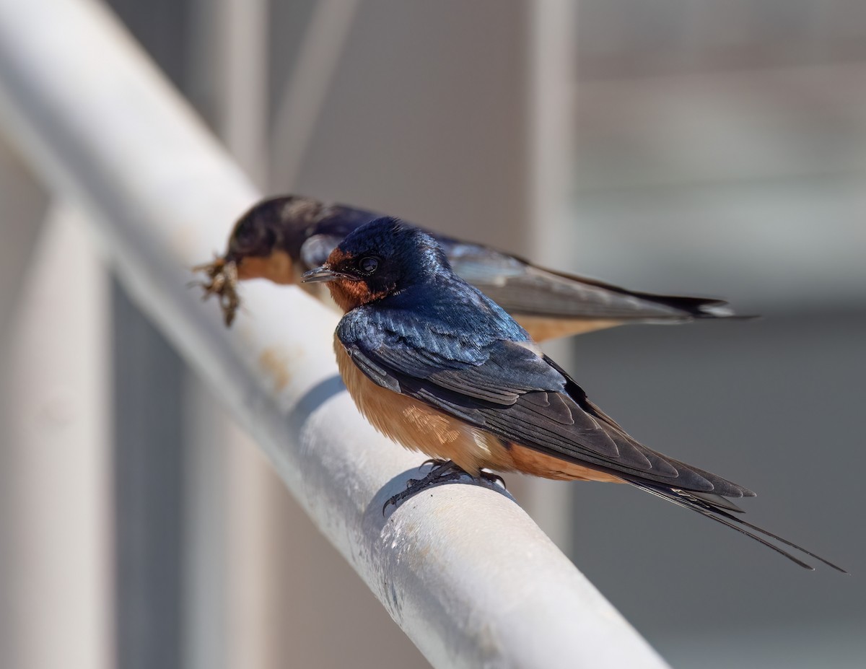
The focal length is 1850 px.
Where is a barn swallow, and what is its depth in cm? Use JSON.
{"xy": [480, 265], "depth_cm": 48.8}
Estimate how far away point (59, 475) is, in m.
0.598
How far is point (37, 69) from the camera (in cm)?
54.9
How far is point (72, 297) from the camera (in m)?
0.604
